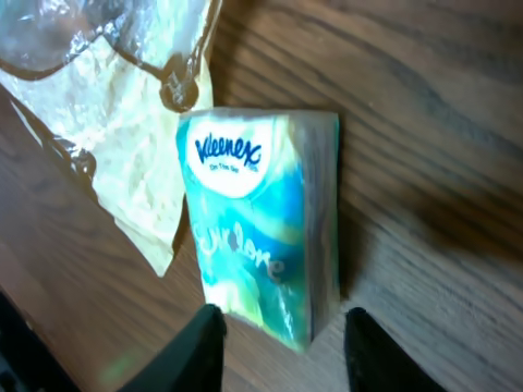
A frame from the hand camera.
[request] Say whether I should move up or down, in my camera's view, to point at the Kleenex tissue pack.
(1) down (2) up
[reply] 2
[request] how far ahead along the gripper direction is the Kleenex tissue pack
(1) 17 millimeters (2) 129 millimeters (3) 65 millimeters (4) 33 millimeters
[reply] 1
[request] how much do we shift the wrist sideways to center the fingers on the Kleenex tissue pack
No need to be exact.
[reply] Left by 9 millimeters
